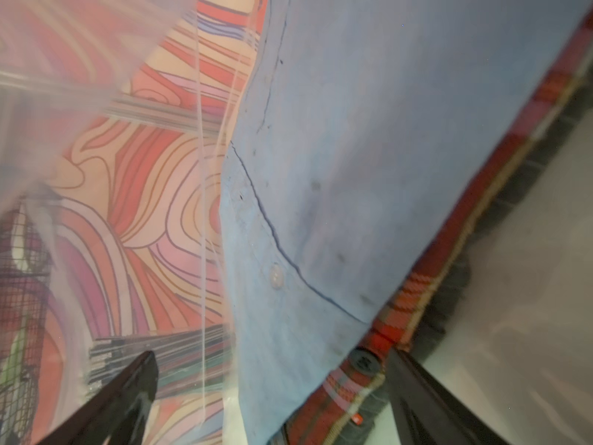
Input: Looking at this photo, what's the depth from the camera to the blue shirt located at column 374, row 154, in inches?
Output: Estimated at 3.5 in.
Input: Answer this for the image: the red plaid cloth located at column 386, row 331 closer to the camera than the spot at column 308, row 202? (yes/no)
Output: yes
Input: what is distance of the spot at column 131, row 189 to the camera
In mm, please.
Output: I'd estimate 464 mm.
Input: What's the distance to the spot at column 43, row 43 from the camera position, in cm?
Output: 35.8 cm, roughly.
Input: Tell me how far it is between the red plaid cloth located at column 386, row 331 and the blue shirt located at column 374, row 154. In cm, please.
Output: Looks like 6.1 cm.
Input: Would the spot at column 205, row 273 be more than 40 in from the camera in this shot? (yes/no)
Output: no
